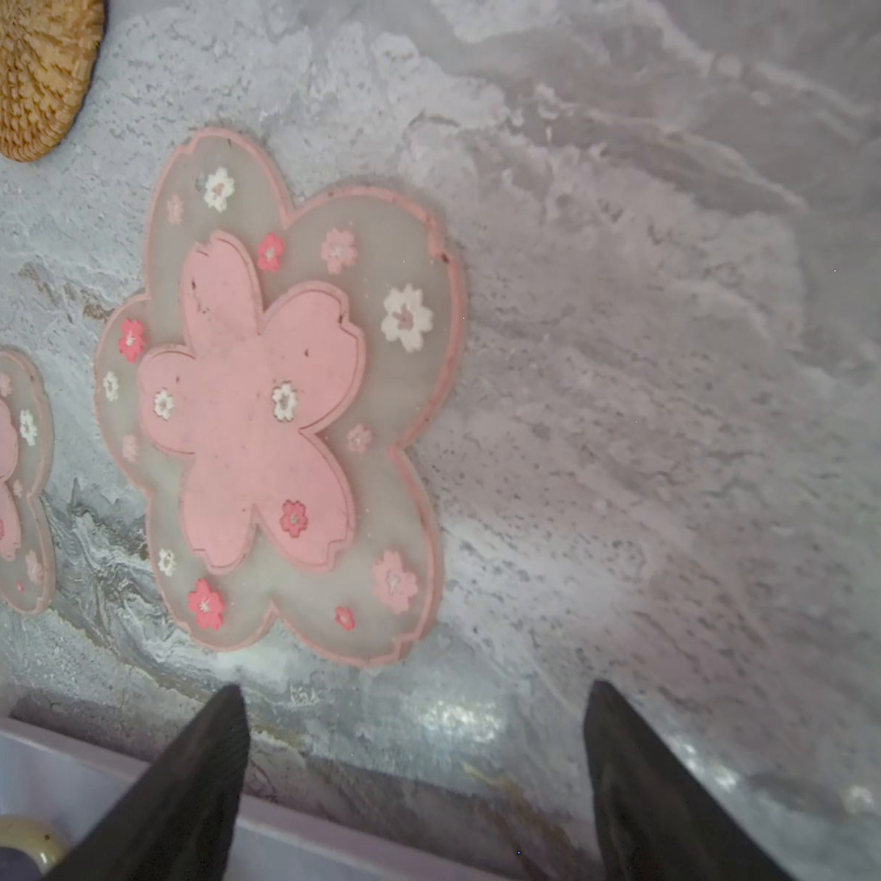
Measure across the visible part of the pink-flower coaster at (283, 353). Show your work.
Actual span ≈ 12.4 cm
Edges: (254, 641), (291, 205)
Span in pixels = sqrt((291 - 254)^2 + (641 - 205)^2) = 438 px
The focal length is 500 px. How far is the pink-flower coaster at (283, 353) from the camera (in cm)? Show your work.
Distance from the camera = focal length * actual span / span in pixels = 500 * 12.4 / 438 = 14.2 cm
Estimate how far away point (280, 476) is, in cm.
14.7
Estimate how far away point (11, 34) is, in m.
0.192
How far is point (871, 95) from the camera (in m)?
0.077
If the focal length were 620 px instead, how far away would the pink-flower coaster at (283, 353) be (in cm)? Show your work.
Distance from the camera = focal length * actual span / span in pixels = 620 * 12.4 / 438 = 17.6 cm
